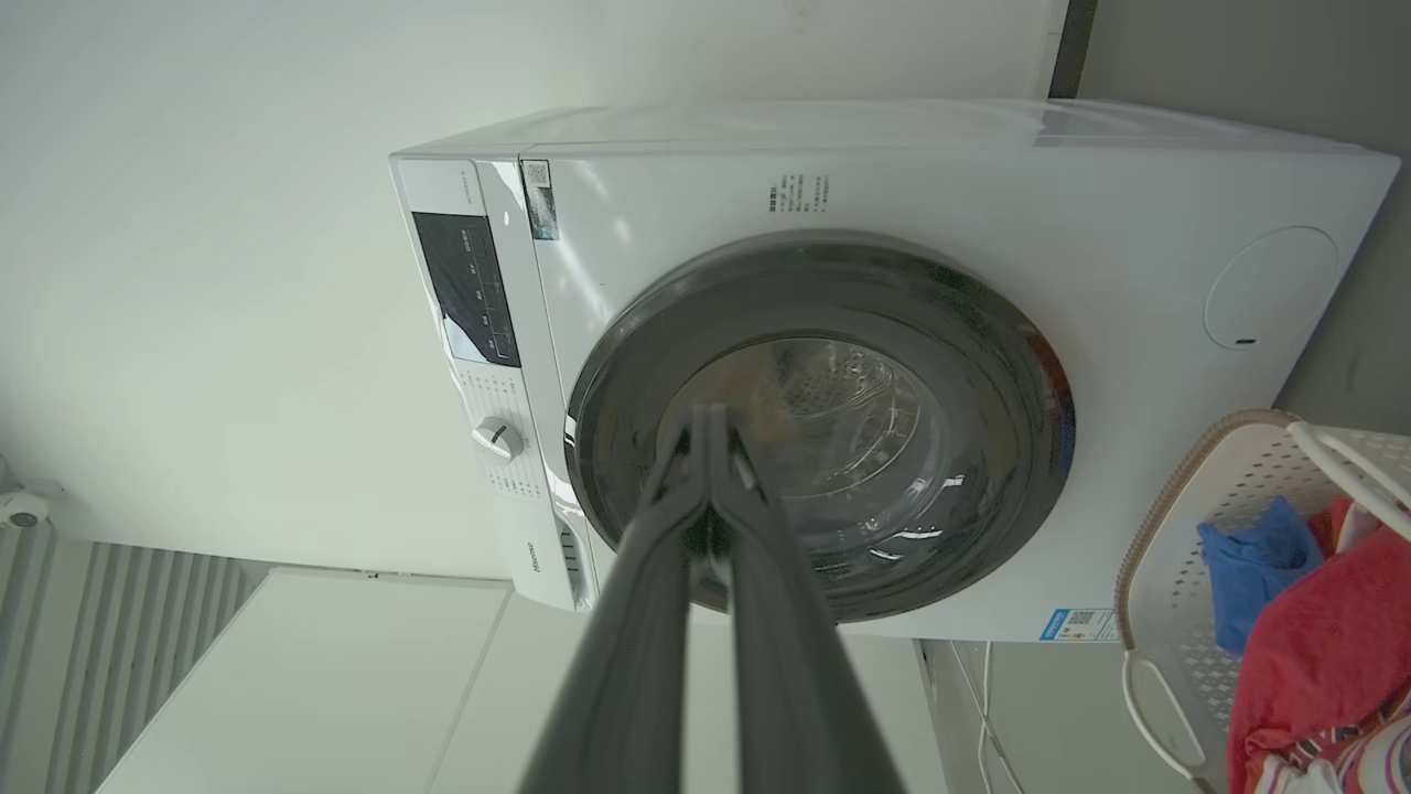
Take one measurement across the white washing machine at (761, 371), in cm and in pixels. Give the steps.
Real size ~ 81.1 cm
Endpoints: (454, 371), (1289, 371)
Size in the image = 1289 - 454 = 835 px
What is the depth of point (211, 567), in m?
1.849
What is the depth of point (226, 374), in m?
1.334
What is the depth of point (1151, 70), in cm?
69.9
